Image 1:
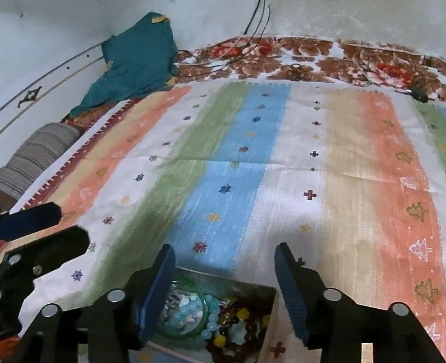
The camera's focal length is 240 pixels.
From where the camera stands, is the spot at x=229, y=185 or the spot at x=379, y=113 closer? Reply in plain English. When the spot at x=229, y=185 and the spot at x=379, y=113 are compared by distance to the camera, the closer is the spot at x=229, y=185.
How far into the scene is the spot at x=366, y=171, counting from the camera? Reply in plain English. The spot at x=366, y=171 appears at a camera distance of 36.3 centimetres.
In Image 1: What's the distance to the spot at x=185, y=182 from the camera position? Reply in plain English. The picture puts the spot at x=185, y=182 at a depth of 43.6 centimetres.
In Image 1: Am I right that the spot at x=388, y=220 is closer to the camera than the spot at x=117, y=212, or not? yes
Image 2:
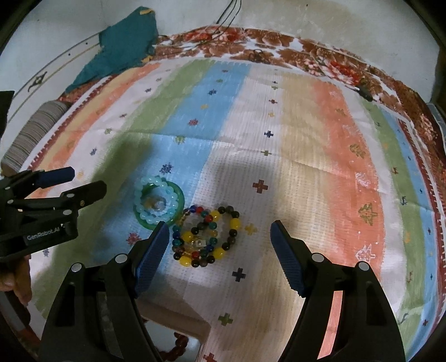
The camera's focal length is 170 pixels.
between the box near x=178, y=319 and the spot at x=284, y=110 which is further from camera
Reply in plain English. Of the box near x=178, y=319 and the spot at x=284, y=110, the one sitting further away is the spot at x=284, y=110.
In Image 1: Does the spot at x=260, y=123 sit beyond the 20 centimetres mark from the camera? yes
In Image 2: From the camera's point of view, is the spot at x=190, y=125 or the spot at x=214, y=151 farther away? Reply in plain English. From the camera's viewpoint, the farther of the spot at x=214, y=151 and the spot at x=190, y=125 is the spot at x=190, y=125.
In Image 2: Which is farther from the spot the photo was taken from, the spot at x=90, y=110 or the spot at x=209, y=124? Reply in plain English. Depth comparison of the spot at x=90, y=110 and the spot at x=209, y=124: the farther is the spot at x=90, y=110.
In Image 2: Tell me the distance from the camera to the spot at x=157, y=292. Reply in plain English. The z-distance from the camera to the spot at x=157, y=292 is 16.1 centimetres.
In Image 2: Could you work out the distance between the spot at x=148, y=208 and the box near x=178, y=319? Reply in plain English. Going straight from the spot at x=148, y=208 to the box near x=178, y=319 covers 15.0 centimetres.
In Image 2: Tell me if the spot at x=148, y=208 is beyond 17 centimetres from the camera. yes
